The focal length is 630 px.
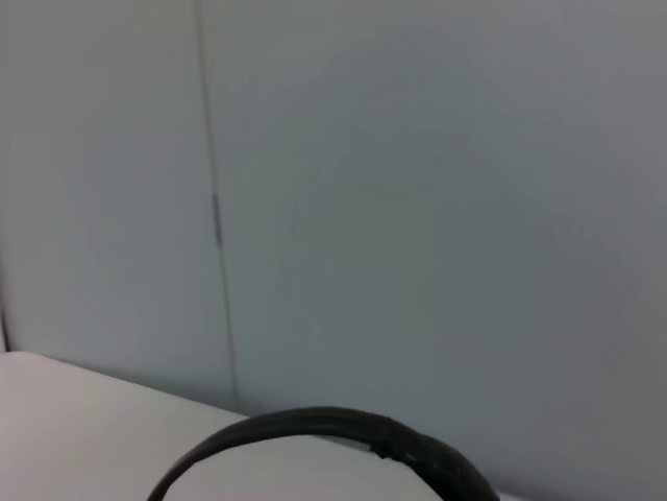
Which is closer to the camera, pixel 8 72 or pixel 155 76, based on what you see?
pixel 155 76

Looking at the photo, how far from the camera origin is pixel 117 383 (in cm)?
67.5

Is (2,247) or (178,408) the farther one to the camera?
(2,247)

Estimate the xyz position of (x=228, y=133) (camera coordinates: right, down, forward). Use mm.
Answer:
(-95, -101, 537)

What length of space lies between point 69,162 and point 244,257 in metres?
0.246

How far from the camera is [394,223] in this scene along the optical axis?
1.514ft

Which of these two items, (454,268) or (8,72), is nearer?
(454,268)

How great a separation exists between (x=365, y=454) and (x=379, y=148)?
0.787 feet

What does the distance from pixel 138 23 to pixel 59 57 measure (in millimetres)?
123

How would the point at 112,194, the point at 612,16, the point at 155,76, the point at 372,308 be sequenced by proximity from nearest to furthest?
1. the point at 612,16
2. the point at 372,308
3. the point at 155,76
4. the point at 112,194

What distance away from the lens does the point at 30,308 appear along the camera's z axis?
769 mm

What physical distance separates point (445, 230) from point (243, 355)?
245 mm

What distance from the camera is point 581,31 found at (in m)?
0.362

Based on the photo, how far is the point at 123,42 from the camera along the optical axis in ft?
1.916

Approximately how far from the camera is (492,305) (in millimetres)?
429

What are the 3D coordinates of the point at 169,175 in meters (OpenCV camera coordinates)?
(-0.159, -0.071, 0.588)

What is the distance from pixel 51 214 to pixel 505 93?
0.525 metres

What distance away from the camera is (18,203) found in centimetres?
73.4

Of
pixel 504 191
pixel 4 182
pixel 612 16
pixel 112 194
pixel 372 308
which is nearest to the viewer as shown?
pixel 612 16

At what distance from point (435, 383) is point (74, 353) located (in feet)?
1.520

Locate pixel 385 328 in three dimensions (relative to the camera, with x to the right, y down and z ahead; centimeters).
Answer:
(3.4, 5.9, 48.5)

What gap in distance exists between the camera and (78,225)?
680 mm

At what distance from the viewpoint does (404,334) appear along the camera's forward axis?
476 mm
